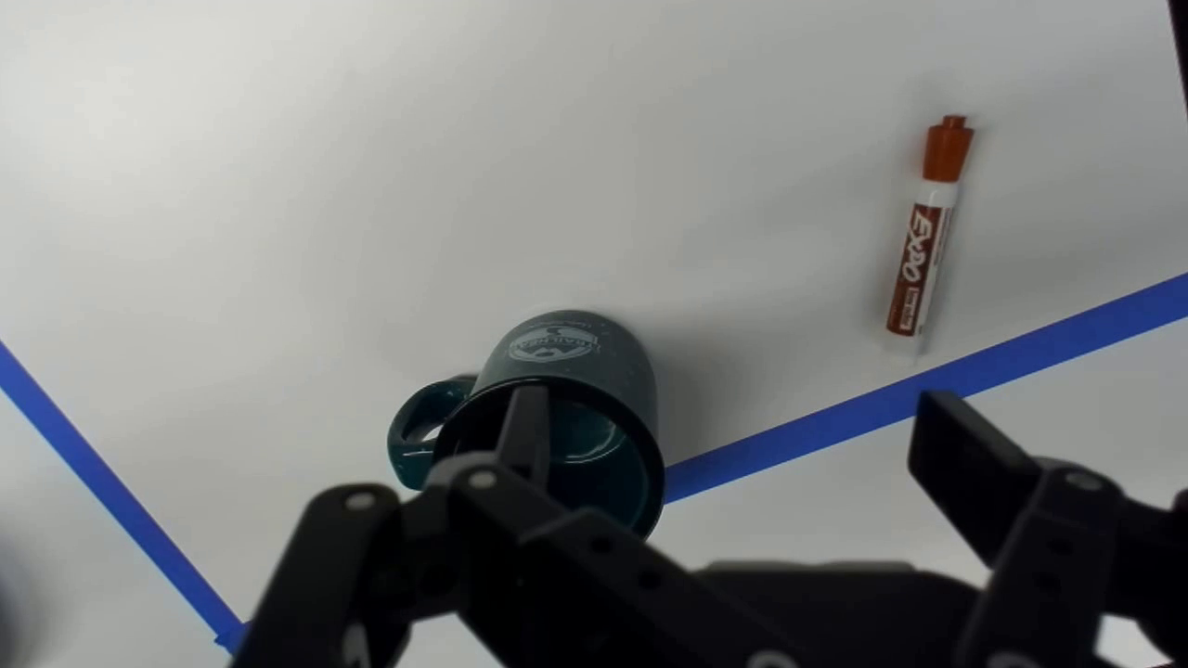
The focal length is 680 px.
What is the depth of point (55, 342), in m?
0.40
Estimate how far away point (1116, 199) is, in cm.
32.5
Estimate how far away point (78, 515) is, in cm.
44.7
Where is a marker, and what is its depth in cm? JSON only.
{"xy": [930, 221], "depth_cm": 32.7}
